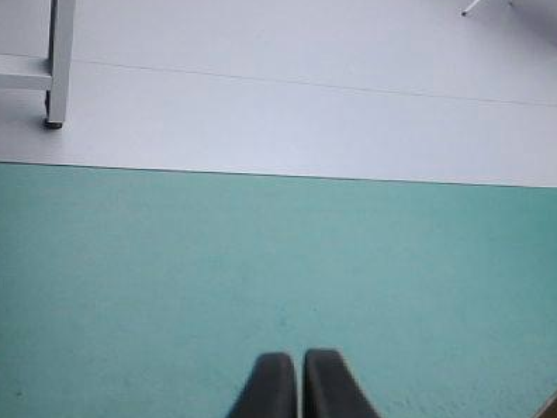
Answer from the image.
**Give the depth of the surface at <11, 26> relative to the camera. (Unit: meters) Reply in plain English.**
Maybe 2.11m.

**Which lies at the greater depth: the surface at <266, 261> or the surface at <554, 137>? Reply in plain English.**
That's the surface at <554, 137>.

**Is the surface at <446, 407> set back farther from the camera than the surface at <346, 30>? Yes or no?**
no

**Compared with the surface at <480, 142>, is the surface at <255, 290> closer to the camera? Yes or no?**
yes

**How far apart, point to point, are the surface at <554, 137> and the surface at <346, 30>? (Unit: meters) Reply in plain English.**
That's roughly 0.92m.

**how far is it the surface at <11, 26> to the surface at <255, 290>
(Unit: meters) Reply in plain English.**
approx 1.85m

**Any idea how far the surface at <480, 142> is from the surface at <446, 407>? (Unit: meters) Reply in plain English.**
2.03m

